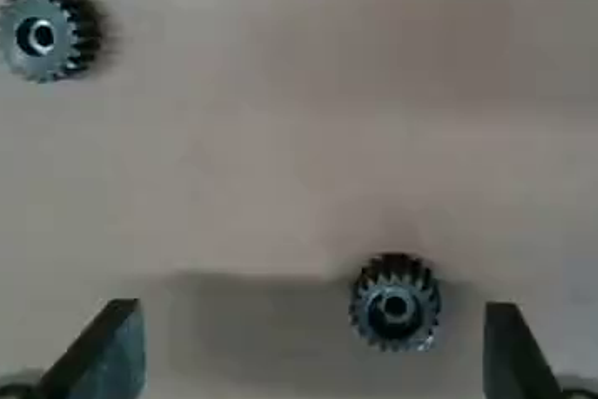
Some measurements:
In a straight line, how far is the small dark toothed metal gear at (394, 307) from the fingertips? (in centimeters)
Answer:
1.9 centimeters
